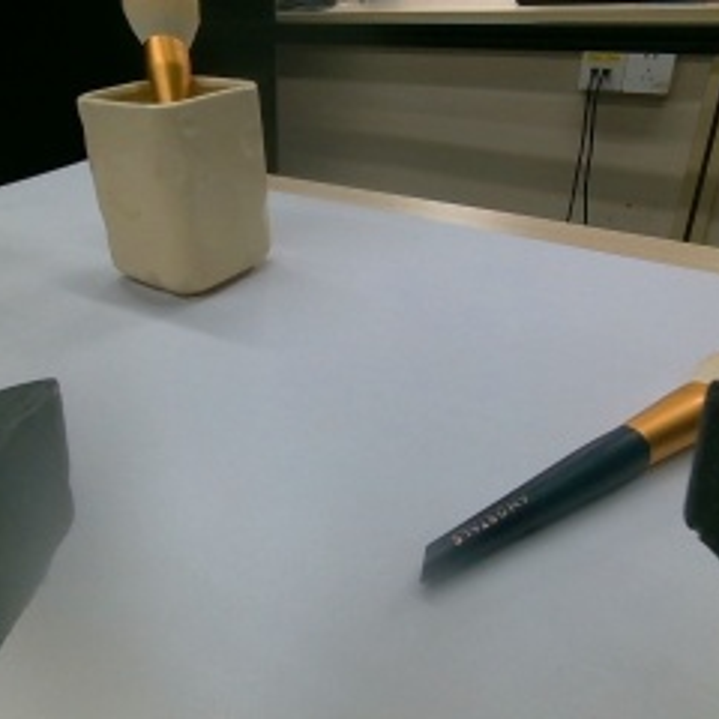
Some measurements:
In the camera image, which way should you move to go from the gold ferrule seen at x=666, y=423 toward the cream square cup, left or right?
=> left
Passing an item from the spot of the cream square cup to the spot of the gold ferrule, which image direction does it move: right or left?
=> right
